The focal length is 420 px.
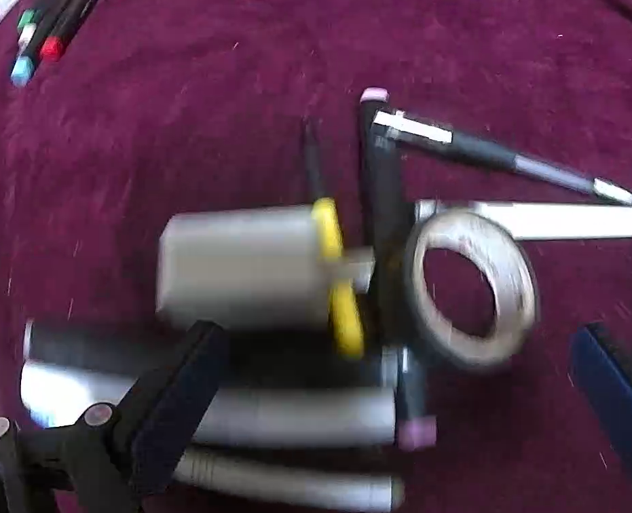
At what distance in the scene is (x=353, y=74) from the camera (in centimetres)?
20.0

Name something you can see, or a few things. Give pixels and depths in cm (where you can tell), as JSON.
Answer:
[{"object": "grey box", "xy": [240, 269], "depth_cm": 11.5}, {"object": "yellow pen", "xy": [339, 290]}, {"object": "cloth", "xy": [538, 17], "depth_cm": 22.5}, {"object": "tape roll", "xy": [472, 290], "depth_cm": 15.6}]

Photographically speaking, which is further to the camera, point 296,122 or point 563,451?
point 296,122

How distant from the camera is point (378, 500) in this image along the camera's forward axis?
0.123 metres

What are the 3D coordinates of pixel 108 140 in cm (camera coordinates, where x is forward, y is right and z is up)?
(18.5, -10.6, 5.3)

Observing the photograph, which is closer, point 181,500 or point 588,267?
point 181,500

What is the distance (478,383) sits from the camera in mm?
142

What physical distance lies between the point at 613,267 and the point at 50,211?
265 mm

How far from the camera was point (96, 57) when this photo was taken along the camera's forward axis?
0.210 metres

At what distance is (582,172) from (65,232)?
252mm

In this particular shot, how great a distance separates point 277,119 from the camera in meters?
0.188

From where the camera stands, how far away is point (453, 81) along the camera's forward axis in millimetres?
197

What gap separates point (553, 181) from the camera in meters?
0.166

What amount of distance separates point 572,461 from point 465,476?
4.5 cm

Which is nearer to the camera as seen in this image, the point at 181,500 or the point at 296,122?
the point at 181,500

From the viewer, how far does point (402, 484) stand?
13.0 centimetres

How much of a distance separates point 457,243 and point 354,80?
10.5 centimetres

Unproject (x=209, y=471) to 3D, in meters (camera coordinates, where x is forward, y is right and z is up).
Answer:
(0.128, -0.040, -0.074)
